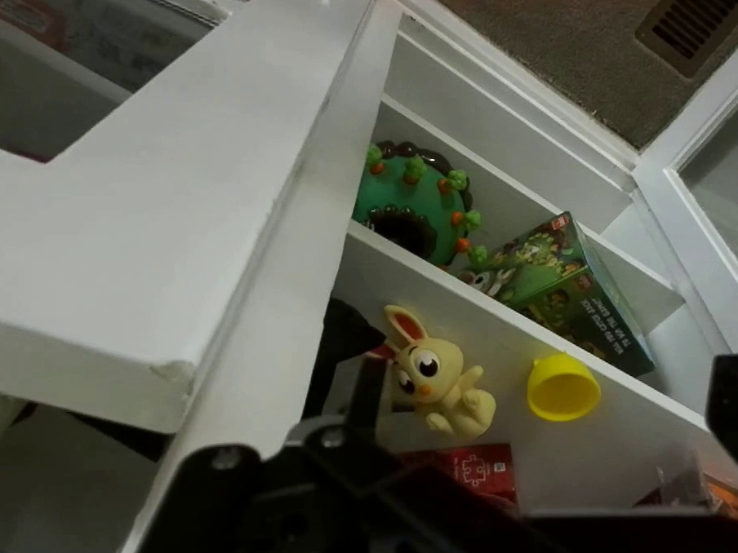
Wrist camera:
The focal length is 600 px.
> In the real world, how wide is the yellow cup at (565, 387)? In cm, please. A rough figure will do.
6 cm wide.
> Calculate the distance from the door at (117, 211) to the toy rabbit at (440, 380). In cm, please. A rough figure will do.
About 33 cm.
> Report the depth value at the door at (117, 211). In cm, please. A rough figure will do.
17 cm.
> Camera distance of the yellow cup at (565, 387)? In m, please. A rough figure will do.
I'd say 0.50 m.
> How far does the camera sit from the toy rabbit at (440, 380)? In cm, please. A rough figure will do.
47 cm or so.
